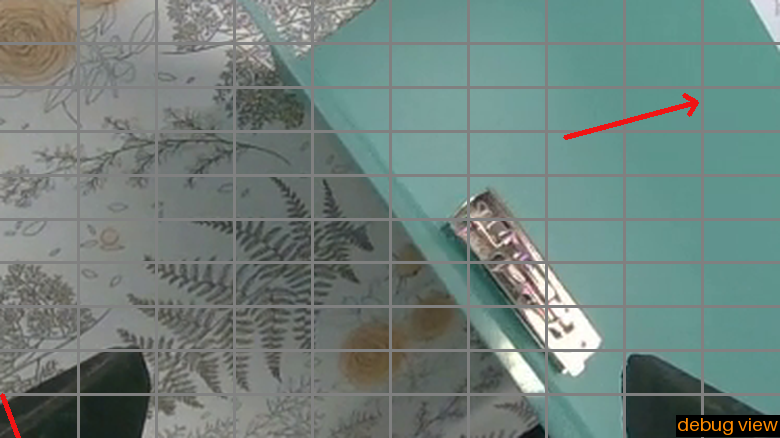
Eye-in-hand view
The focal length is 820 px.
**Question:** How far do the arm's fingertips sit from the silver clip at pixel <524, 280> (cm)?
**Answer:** approx 25.6 cm

